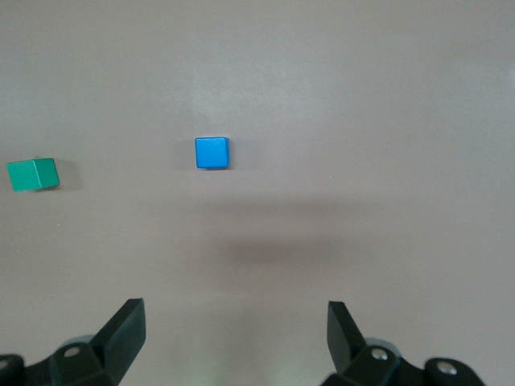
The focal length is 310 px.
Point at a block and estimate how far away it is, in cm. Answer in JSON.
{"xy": [30, 174], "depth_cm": 51.8}
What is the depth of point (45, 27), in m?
0.52
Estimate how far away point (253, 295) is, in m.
0.60
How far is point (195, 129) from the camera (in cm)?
54.9
